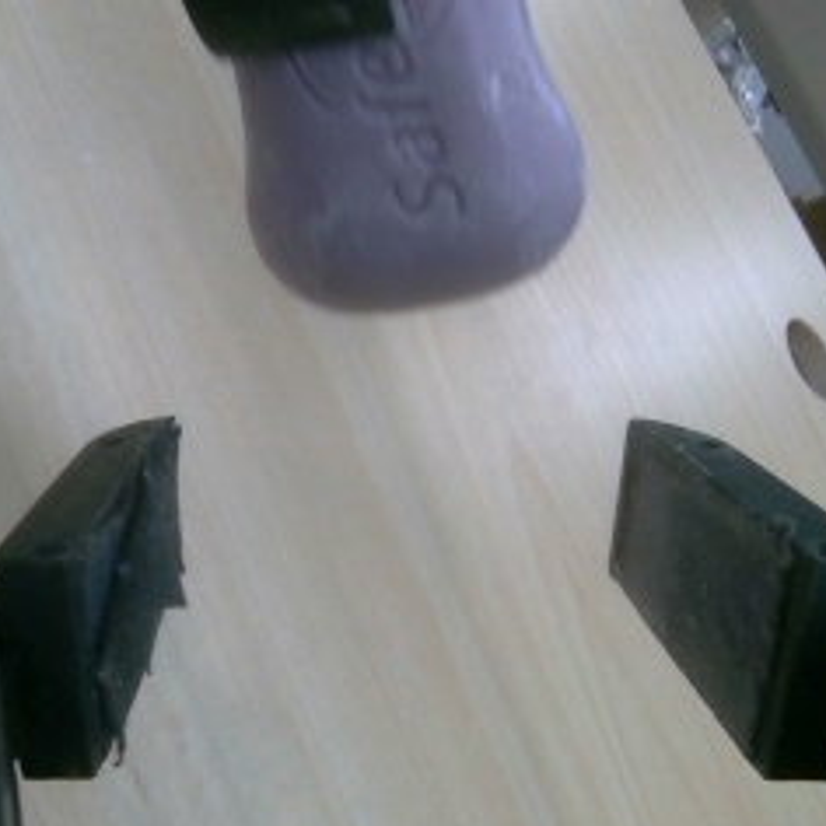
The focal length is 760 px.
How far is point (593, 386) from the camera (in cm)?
30.0
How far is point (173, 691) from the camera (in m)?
0.179
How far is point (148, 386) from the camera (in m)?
0.202
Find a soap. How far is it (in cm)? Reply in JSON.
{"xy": [411, 159], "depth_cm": 10.0}
